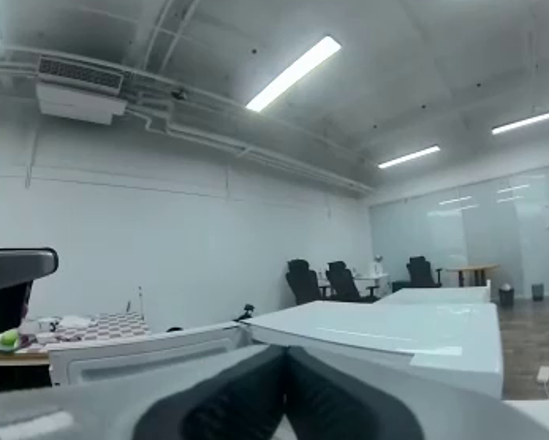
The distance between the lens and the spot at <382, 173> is 5977 millimeters.
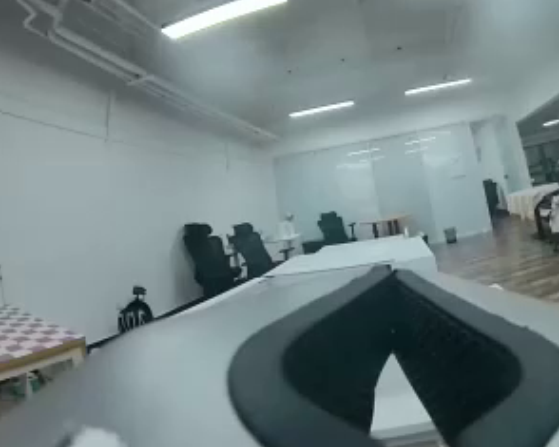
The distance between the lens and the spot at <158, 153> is 4173 millimeters.
